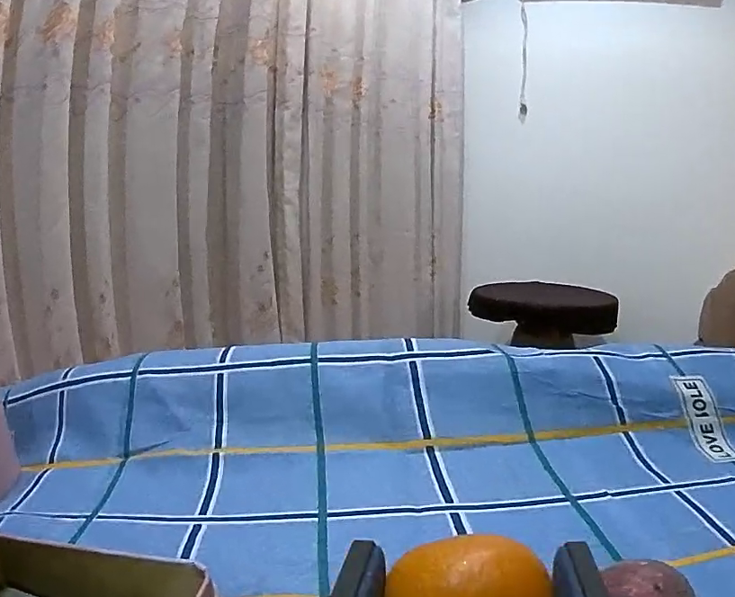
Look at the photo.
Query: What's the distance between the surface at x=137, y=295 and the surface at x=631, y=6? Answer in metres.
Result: The distance is about 2.40 metres.
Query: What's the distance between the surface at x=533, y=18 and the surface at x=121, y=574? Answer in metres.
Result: The distance is about 2.82 metres.
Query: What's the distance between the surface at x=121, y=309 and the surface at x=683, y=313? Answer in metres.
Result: The distance is about 2.28 metres.
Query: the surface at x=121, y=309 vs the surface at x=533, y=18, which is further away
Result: The surface at x=533, y=18, I'd say.
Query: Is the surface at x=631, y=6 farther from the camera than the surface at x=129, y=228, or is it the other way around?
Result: It would be the surface at x=631, y=6.
